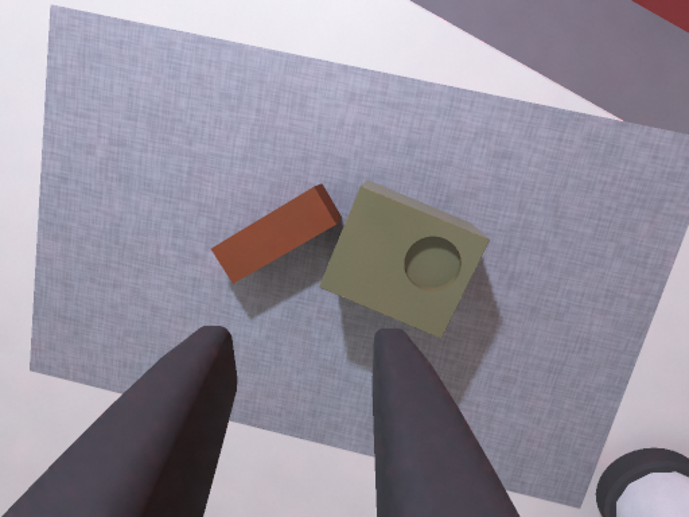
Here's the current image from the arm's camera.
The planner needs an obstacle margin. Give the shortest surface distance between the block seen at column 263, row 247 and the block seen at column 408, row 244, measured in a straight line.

0.7 cm

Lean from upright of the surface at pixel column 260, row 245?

90°

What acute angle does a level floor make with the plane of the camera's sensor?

14°

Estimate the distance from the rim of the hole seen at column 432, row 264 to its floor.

0.9 cm

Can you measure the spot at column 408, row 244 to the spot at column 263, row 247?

11.4 cm

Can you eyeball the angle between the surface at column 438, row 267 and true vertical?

90°

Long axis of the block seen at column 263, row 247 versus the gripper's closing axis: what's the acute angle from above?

31°

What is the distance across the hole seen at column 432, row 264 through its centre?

3.7 cm

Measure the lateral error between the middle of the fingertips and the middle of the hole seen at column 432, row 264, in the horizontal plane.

5.2 cm

